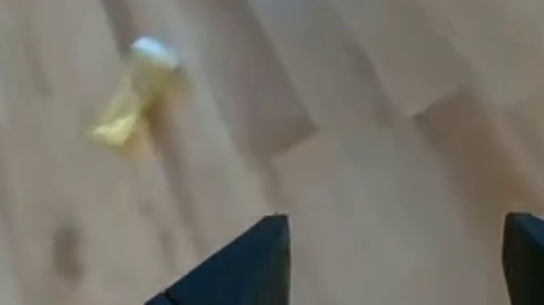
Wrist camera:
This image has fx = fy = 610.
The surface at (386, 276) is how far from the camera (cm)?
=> 28.5 cm
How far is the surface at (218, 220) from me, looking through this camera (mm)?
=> 323 mm
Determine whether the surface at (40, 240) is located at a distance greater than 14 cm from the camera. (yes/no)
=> yes
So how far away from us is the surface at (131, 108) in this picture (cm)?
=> 36.8 cm
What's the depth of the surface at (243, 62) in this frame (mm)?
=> 359 mm
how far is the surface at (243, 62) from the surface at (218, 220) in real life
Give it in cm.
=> 9.6 cm
